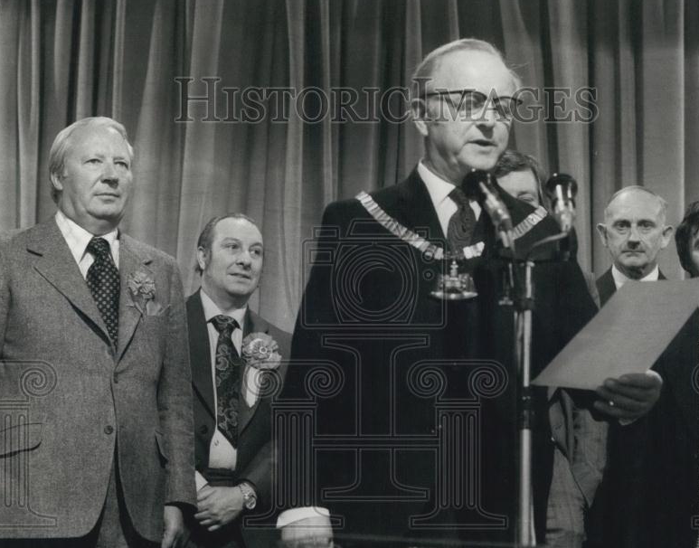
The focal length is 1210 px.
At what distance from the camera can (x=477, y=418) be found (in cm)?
326

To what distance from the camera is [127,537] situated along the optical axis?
315 centimetres

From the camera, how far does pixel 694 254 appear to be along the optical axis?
11.0ft

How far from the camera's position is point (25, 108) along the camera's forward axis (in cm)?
337

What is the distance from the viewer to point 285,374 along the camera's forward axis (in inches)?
130

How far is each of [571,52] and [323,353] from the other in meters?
1.11

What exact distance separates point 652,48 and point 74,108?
64.7 inches

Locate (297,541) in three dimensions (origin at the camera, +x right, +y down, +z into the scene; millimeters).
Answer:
(-111, 576, 2600)

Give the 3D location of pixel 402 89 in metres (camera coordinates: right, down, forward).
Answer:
(0.15, -0.52, 3.39)

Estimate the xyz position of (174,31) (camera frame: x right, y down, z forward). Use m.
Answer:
(-0.50, -0.69, 3.43)

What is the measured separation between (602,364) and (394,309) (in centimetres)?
63

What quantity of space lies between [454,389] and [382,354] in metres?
0.22

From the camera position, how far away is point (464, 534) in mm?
3234

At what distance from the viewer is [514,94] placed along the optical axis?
11.1 ft

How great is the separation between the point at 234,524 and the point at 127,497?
0.98 feet

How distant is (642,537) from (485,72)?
135cm

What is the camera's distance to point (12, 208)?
333 cm

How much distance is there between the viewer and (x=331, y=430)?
10.7ft
